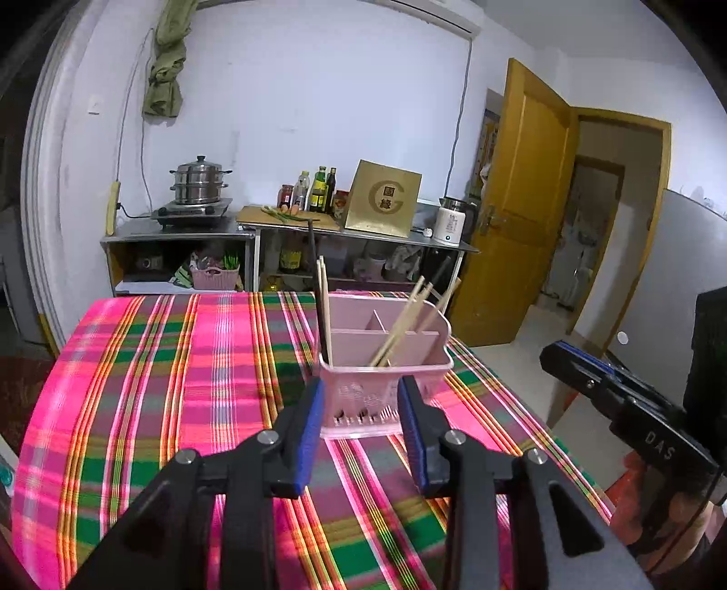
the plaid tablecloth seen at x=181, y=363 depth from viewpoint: 34 centimetres
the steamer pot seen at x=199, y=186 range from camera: 98 centimetres
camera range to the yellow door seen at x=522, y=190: 135 centimetres
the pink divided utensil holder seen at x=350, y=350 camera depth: 30 centimetres
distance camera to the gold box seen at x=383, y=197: 112 centimetres
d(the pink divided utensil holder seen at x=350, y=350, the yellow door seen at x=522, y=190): 163 centimetres
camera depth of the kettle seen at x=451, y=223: 125 centimetres
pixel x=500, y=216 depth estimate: 139 centimetres
